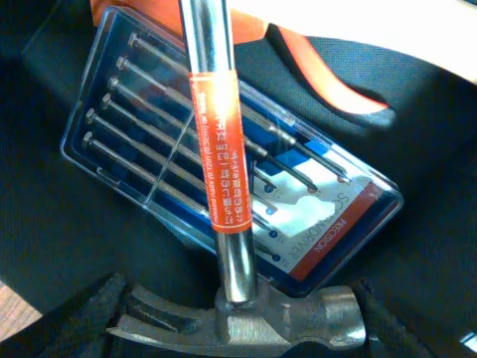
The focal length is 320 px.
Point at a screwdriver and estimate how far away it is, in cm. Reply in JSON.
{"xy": [135, 41], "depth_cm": 11.9}
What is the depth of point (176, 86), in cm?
12.3
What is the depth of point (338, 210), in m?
0.137
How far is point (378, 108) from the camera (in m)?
0.128
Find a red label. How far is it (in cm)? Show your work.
Position in the image: (215, 85)
Edge pixels: (212, 72), (230, 232)
Size in the image = sqrt((230 - 212)^2 + (232 - 72)^2) = 161 px
Actual size ≈ 3.7 cm
Depth = focal length * actual size / size in the image = 320 * 3.7 / 161 = 7.4 cm
